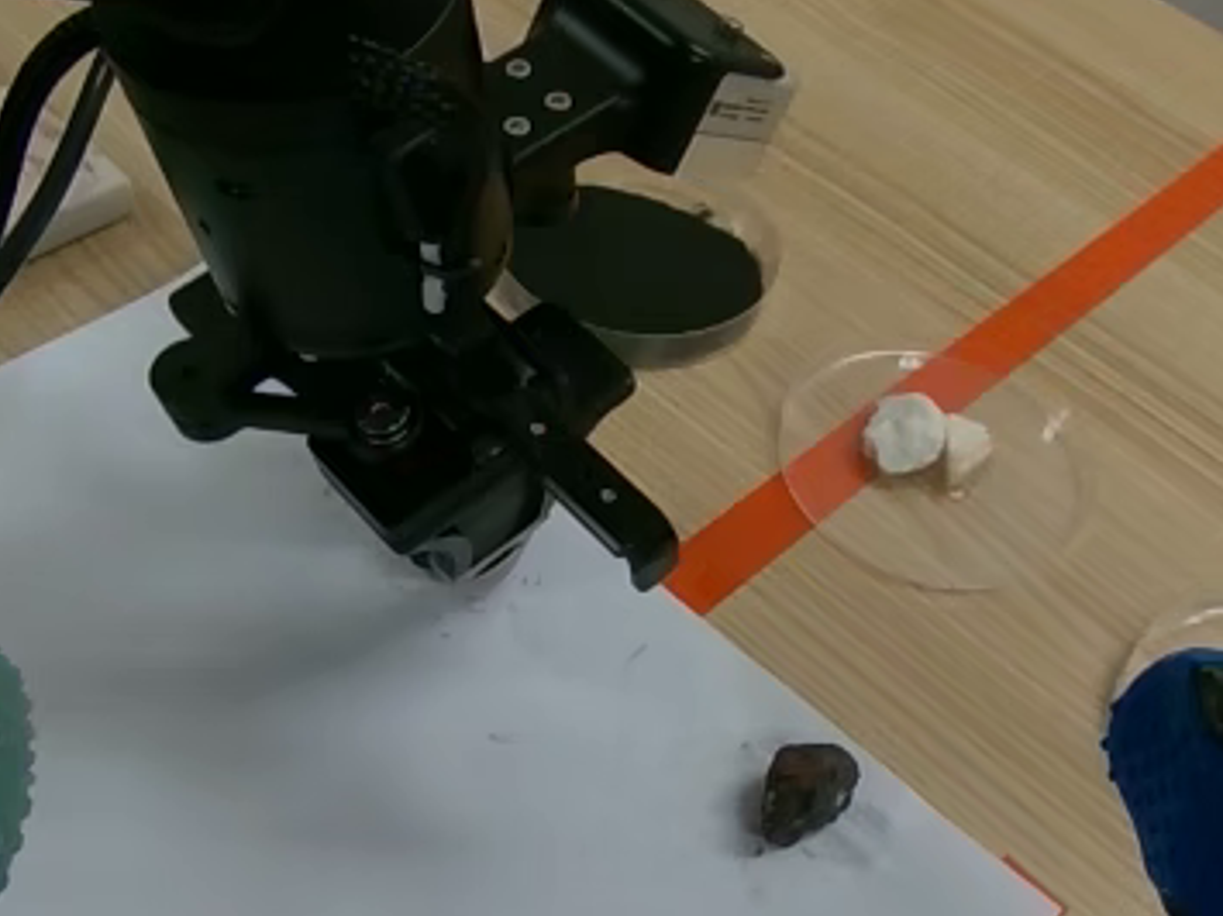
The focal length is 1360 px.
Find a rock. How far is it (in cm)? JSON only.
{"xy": [811, 779], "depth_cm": 30.3}
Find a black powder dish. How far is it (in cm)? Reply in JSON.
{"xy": [659, 273], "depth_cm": 41.6}
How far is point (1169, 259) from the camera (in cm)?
46.2
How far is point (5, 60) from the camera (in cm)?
43.3
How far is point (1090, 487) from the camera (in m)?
0.395
